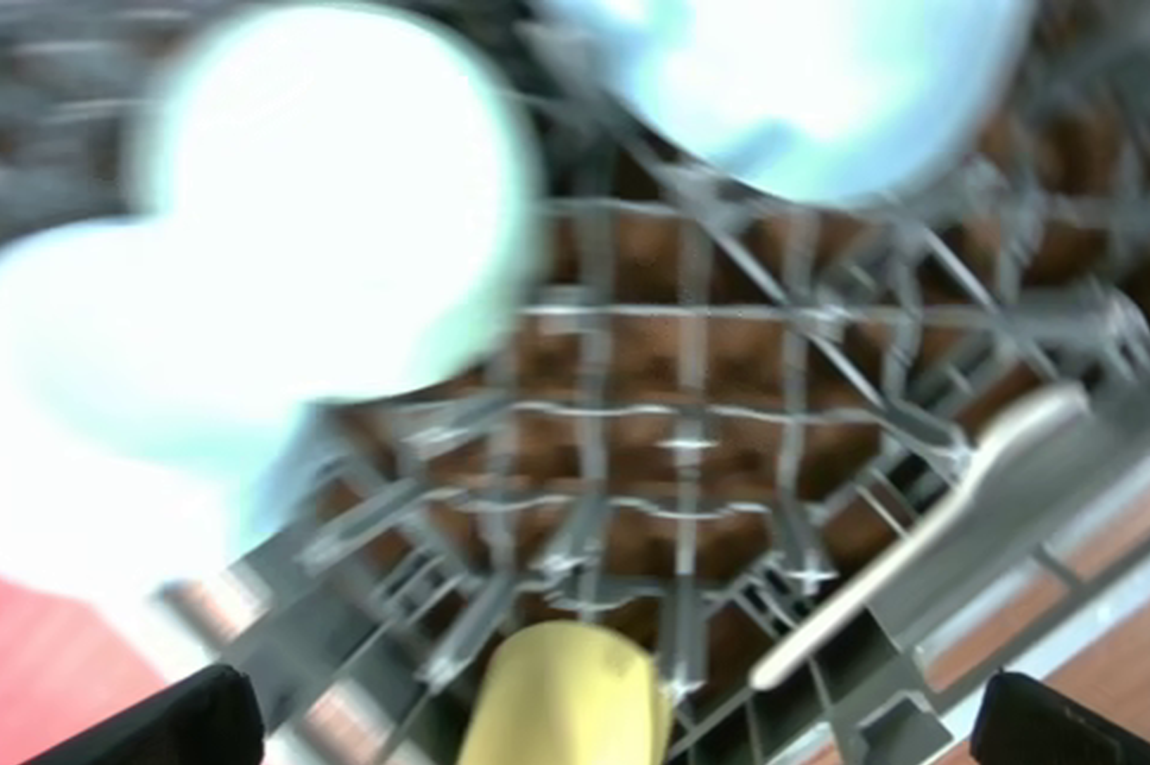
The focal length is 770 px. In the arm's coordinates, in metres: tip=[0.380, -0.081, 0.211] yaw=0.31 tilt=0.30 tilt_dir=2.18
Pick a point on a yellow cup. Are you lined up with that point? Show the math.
Yellow cup: pixel (564, 747)
Where the gripper would land: (664, 441)
Error right in the image ≈ -0.028 m
Error up in the image ≈ -0.088 m
Image right, in the arm's axes = (cos(yaw), sin(yaw)) = (cos(0.31), sin(0.31)) = (0.952, 0.305)
Image up, in the arm's axes = (-sin(yaw), cos(yaw)) = (-0.305, 0.952)
Move = error right × image right + error up × image up = -0.028 × (0.952, 0.305) + (-0.088) × (-0.305, 0.952) = (0.000, -0.092) m
Goal = tip + move = (0.380, -0.081) + (0.000, -0.092) = (0.380, -0.173) m
Length of the move = √(0.000² + (-0.092)²) = 0.092 m
Lined up (within 0.02 m)? 0.092 ≥ 0.02, so no
